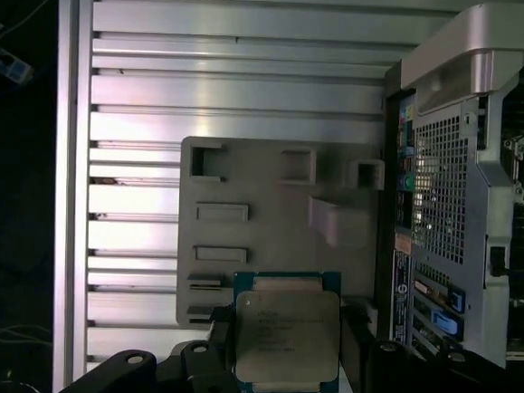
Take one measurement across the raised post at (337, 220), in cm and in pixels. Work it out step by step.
Actual size: about 2.8 cm
Opposite edges: (331, 245), (341, 206)
Apparent size = sqrt((341 - 331)^2 + (245 - 206)^2) = 40 px
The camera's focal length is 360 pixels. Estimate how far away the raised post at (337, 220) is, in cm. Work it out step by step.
Distance = focal length * actual size / apparent size = 360 * 2.8 / 40 = 25.2 cm
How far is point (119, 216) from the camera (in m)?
0.392
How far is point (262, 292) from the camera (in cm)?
14.2
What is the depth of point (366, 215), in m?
0.252
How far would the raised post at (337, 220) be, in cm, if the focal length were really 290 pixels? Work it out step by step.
Distance = focal length * actual size / apparent size = 290 * 2.8 / 40 = 20.3 cm
